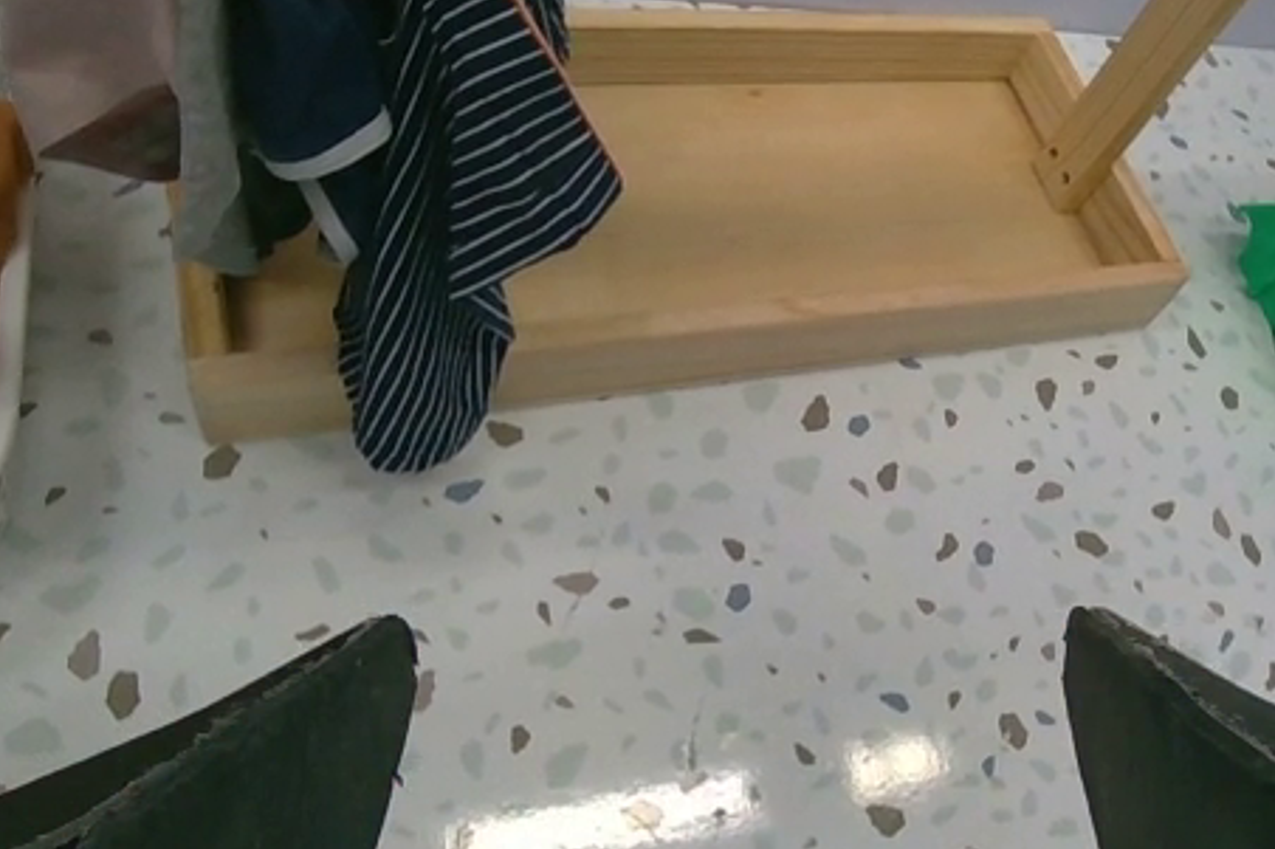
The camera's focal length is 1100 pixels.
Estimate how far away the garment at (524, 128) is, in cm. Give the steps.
Actual size ≈ 7.0 cm
Edge pixels: (392, 101), (602, 145)
Apparent size = √((602 − 392)² + (145 − 101)²) = 215 px
Distance from the camera = focal length × actual size / apparent size = 1100 × 7.0 / 215 = 35.8 cm
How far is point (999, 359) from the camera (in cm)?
68.9
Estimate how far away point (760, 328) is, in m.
0.585
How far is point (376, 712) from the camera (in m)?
0.134
